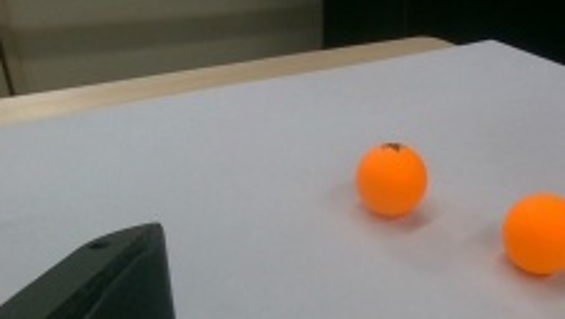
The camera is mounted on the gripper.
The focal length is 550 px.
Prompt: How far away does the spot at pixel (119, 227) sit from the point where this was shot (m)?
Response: 0.292 metres from the camera.

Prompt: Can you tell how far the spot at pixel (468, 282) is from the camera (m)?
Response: Around 0.253 metres.

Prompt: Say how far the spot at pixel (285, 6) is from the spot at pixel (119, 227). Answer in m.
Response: Best guess: 1.613 metres.

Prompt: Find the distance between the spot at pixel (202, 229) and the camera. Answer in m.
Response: Looks like 0.292 metres.

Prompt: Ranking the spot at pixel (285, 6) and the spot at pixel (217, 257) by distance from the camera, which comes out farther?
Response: Probably the spot at pixel (285, 6).

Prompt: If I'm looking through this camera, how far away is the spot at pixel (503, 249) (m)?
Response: It's roughly 0.276 metres from the lens.

